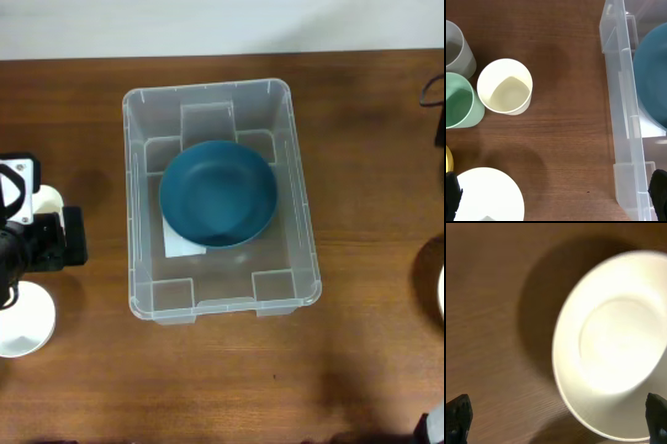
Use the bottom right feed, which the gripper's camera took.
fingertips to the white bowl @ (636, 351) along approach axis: 15.4 cm
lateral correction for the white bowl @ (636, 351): right
